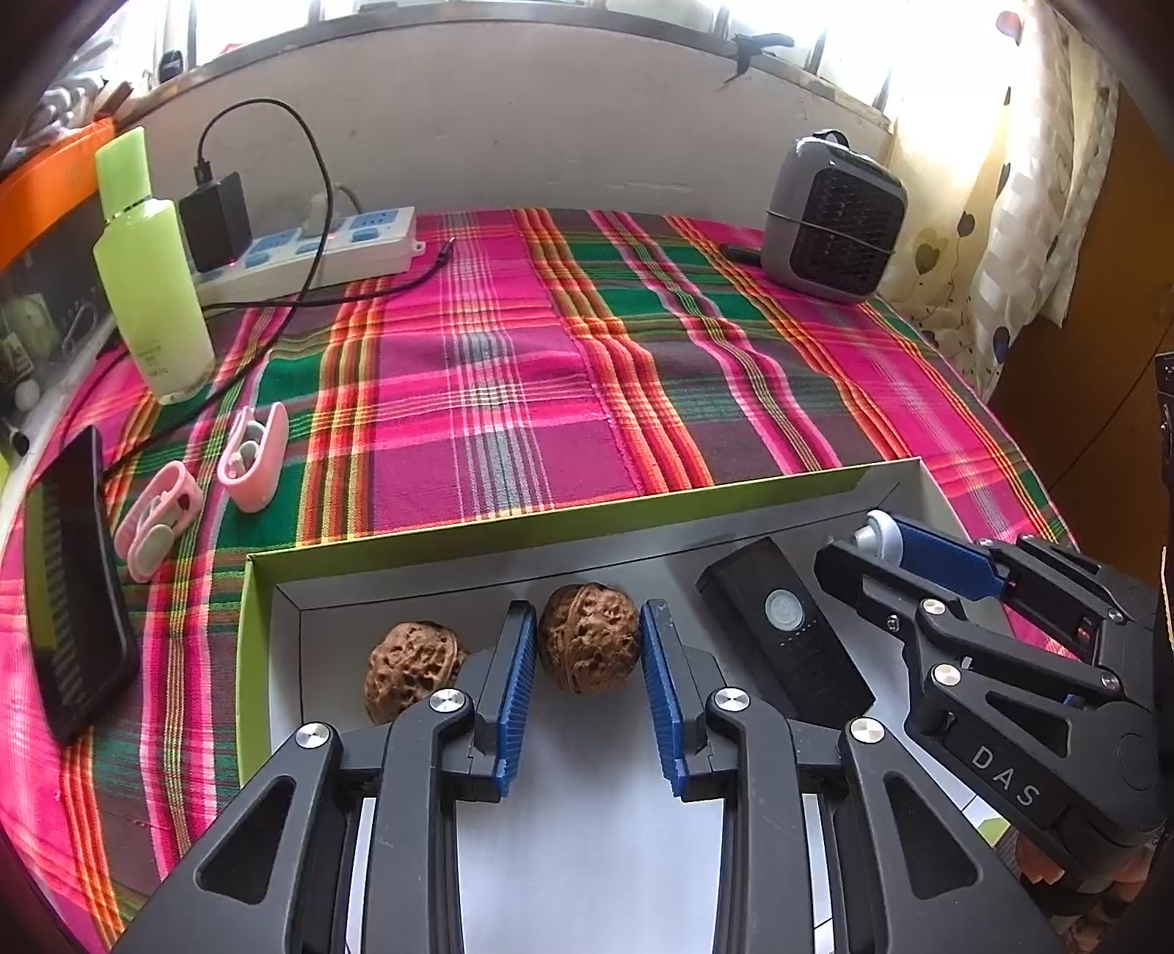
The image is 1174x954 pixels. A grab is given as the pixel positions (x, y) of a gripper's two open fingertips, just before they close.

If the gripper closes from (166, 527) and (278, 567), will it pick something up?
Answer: No

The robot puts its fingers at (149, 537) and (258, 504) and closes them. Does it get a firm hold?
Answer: No

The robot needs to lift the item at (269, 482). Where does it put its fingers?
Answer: [[216, 470], [304, 451]]

